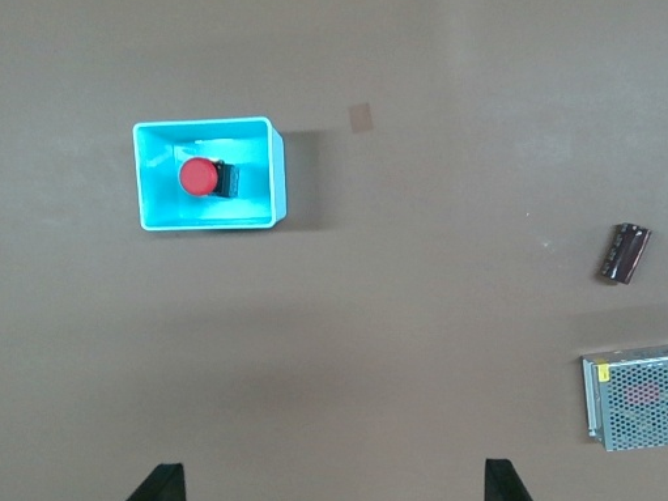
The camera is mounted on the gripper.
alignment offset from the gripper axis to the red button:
Left: 0.159 meters, up: 0.138 meters.
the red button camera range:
0.499 meters.
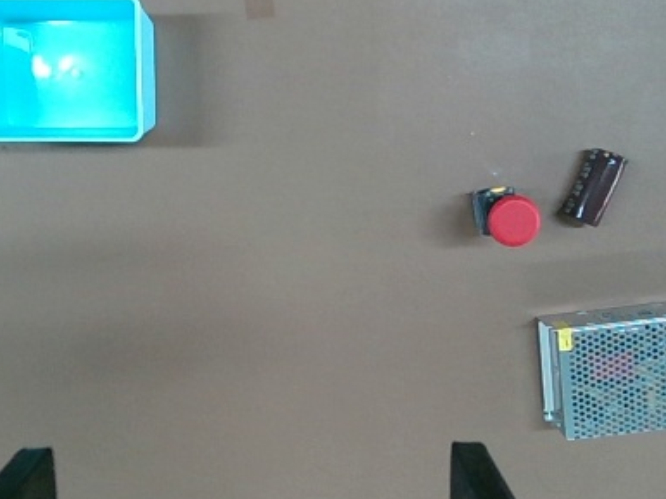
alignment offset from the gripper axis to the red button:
Right: 0.170 meters, up: 0.026 meters.
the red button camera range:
0.499 meters.
